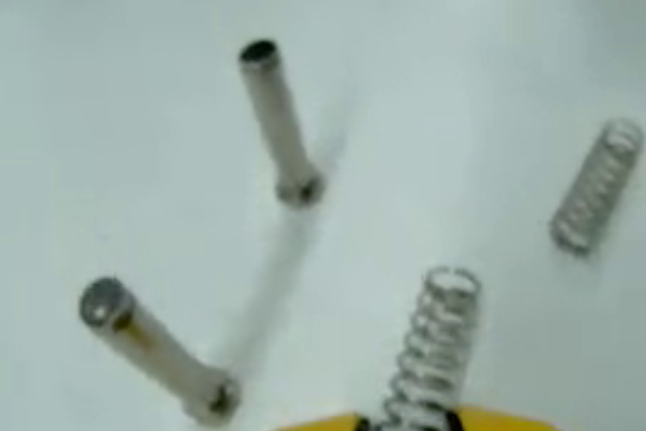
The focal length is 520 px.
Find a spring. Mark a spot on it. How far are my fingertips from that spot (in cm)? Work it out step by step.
Where the fingertips would meet: pixel (414, 417), depth ≈ 11.6 cm
Spring: pixel (429, 354), depth ≈ 13.3 cm
Forward = object depth − fingertip depth = 13.3 − 11.6 = 1.7 cm
Right of the fingertips ≈ 0.4 cm
Down from the fingertips ≈ -1.1 cm
Straight-line distance = √(forward² + right² + down²) = √(1.7² + 0.4² + (-1.1)²) = 2.1 cm
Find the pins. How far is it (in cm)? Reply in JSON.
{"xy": [156, 352], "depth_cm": 9.4}
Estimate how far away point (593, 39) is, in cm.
22.3
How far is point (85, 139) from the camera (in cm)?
20.1
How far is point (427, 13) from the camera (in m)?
0.243
